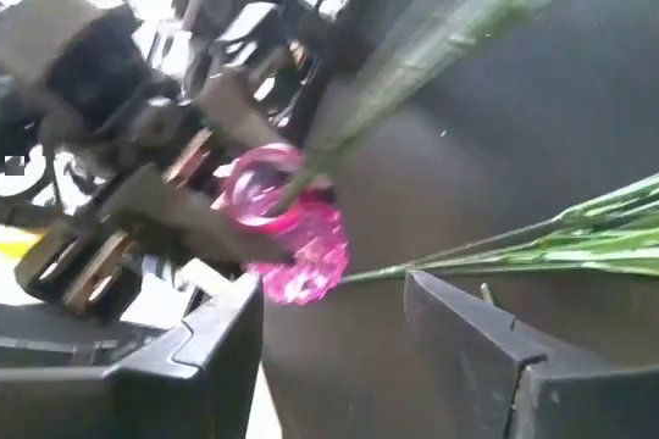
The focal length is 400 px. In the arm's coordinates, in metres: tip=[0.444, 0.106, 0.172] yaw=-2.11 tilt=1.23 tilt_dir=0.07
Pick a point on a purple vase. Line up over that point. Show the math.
Purple vase: pixel (306, 227)
Spot straight below the gripper: (633, 354)
Offset right in the picture ≈ -0.047 m
Offset up in the picture ≈ 0.047 m
Picture right, in the arm's axes = (cos(yaw), sin(yaw)) = (cos(-2.11), sin(-2.11)) = (-0.513, -0.858)
Picture up, in the arm's axes = (-sin(yaw), cos(yaw)) = (0.858, -0.513)
Move = offset right × picture right + offset up × picture up = -0.047 × (-0.513, -0.858) + 0.047 × (0.858, -0.513) = (0.064, 0.016) m
Target = tip + move = (0.444, 0.106) + (0.064, 0.016) = (0.508, 0.122) m
Distance to move = √(0.064² + 0.016²) = 0.066 m
Lined up before moving (within 0.02 m)? 0.066 ≥ 0.02, so no
